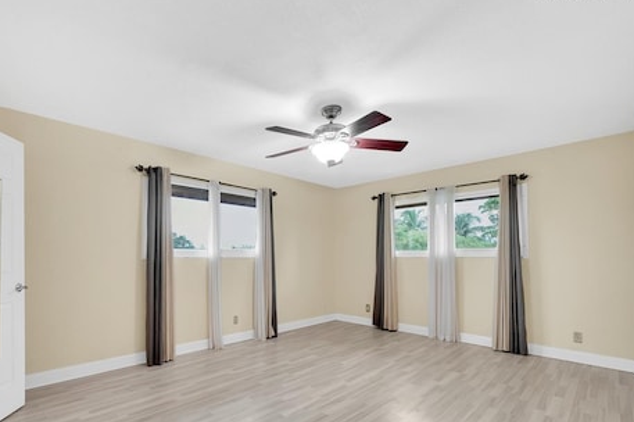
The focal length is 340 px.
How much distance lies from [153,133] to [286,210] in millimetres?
2624

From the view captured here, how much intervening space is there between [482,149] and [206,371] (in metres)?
4.25

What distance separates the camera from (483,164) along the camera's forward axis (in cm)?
518

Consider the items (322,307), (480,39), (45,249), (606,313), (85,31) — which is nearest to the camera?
(85,31)

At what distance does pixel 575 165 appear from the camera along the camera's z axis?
4548 millimetres

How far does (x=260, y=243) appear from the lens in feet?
16.2

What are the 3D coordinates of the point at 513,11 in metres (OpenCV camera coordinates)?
(1.03, -1.06, 2.13)

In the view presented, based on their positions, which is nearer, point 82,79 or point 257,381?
point 82,79

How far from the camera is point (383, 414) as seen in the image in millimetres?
2587

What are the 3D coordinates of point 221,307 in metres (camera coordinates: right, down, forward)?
(-1.35, 1.34, 4.35)

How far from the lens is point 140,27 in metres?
1.95

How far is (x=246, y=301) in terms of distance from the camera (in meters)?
4.76

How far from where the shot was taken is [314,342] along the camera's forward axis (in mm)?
4741

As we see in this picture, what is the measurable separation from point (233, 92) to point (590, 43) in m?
2.39

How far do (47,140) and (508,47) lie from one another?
386cm

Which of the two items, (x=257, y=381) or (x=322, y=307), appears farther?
(x=322, y=307)

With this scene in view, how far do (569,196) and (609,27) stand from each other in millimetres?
2682

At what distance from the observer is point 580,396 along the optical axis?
10.4 feet

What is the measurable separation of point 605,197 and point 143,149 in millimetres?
5277

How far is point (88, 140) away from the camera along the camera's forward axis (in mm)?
3271

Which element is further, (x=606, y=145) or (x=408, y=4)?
(x=606, y=145)

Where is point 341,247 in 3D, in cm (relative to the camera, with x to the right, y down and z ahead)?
(40, 74, 651)

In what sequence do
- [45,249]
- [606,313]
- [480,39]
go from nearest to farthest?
[480,39] < [45,249] < [606,313]
